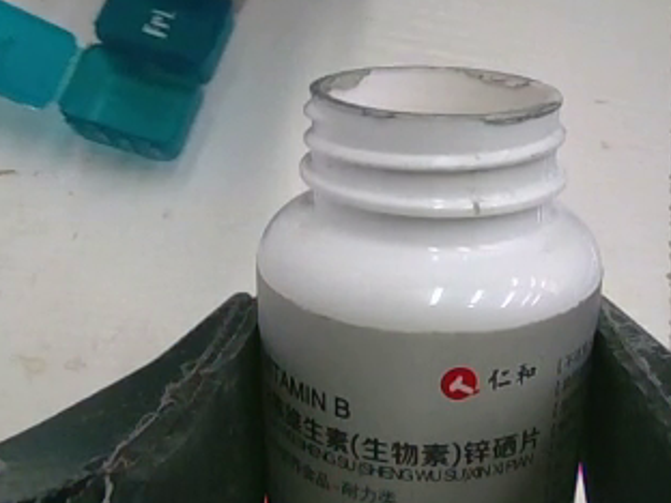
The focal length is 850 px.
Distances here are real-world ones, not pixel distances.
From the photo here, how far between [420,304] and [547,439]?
29 millimetres

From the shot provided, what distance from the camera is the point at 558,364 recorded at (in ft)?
0.359

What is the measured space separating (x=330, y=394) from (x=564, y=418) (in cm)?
3.3

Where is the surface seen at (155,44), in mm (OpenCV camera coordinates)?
(-56, -66, 271)

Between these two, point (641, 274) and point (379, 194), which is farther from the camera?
point (641, 274)

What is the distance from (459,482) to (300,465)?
2.2 cm

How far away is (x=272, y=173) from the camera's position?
291 millimetres

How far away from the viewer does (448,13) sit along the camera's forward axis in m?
0.310

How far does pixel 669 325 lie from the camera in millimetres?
270

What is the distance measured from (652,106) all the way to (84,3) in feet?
0.692

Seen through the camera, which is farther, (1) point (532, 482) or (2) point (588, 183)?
(2) point (588, 183)

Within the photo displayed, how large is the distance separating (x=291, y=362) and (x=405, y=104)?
0.123 ft

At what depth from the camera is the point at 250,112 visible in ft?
0.981

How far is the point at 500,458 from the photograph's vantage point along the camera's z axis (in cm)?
11.0

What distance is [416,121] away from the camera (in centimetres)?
10.1

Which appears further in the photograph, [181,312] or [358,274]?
[181,312]

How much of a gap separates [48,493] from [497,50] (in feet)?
0.881

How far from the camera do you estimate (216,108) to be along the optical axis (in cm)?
30.0

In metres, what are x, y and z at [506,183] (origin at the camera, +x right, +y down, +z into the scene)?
(0.022, -0.009, 0.105)

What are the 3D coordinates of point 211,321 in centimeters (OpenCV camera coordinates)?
(-1.8, 1.0, 13.1)

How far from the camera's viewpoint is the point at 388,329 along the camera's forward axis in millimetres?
103
